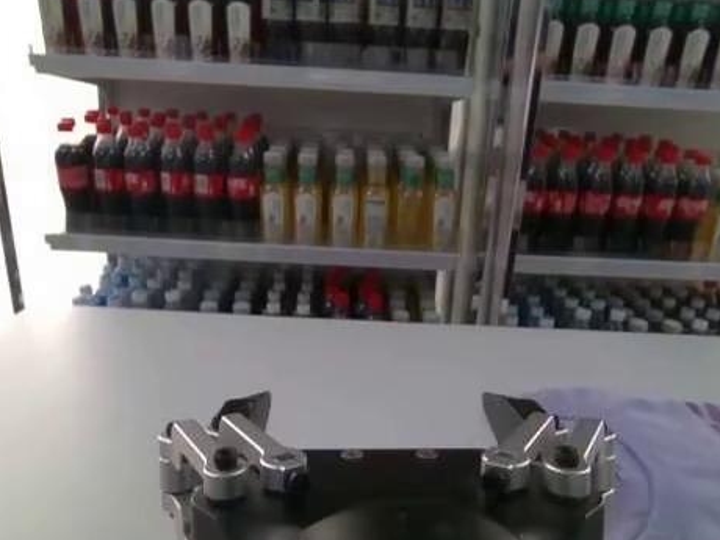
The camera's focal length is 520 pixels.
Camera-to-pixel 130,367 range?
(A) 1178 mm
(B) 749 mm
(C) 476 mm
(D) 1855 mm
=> C
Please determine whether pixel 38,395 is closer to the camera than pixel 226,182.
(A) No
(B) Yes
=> B
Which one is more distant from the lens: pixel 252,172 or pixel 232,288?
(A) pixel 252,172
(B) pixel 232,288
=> B
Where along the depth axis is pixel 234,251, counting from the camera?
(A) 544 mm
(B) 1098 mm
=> B
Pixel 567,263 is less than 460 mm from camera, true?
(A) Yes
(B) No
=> B
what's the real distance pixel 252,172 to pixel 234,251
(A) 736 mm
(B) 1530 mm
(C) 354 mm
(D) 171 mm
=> D
